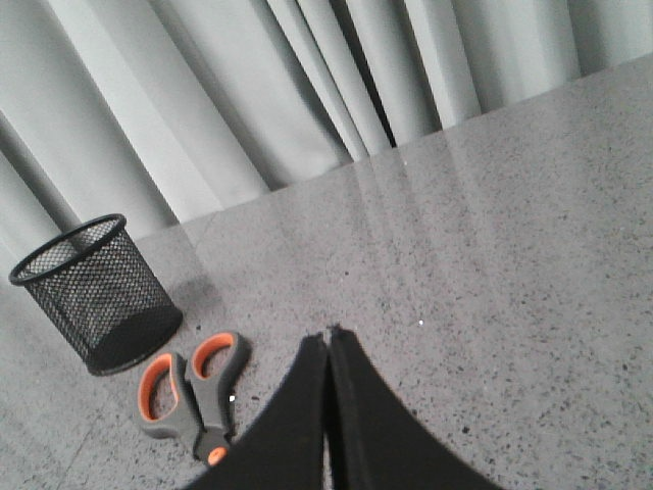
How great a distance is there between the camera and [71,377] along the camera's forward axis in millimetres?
405

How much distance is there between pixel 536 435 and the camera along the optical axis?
0.205 m

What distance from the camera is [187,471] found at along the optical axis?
0.869ft

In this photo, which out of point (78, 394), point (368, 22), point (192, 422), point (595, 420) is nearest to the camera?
point (595, 420)

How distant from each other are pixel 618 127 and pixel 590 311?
232 millimetres

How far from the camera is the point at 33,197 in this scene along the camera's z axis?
669mm

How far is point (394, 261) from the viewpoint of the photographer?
36.6 centimetres

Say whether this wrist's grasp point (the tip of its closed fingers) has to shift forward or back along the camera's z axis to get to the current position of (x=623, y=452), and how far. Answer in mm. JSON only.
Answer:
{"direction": "forward", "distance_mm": 69}

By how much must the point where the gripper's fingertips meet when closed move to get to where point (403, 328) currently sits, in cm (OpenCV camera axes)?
(4.3, 2.4, 17.8)

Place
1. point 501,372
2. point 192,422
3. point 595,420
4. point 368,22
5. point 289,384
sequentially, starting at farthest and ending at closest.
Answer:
point 368,22
point 192,422
point 501,372
point 595,420
point 289,384

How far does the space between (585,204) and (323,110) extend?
36.5 centimetres

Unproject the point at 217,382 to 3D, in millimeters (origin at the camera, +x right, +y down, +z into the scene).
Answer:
(-68, 89, 303)

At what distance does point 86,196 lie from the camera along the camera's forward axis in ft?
2.128

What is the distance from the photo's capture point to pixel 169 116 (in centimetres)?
59.0

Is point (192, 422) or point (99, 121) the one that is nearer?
point (192, 422)

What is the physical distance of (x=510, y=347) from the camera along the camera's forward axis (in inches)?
9.88

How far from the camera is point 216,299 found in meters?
0.426

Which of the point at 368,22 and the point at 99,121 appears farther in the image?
the point at 99,121

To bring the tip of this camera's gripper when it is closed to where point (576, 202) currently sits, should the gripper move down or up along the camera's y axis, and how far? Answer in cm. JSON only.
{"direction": "up", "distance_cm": 5.3}

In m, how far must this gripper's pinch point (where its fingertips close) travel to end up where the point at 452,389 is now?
0.145

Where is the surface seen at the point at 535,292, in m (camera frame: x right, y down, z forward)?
(0.114, 0.032, 0.279)

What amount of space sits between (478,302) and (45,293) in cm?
29.6

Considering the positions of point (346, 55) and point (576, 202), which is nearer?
point (576, 202)

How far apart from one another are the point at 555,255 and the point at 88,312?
32.6 centimetres

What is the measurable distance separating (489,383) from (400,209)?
0.733 feet

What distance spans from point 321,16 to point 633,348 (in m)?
0.467

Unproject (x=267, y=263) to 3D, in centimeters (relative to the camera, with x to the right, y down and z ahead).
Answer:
(-5.6, 2.6, 44.8)
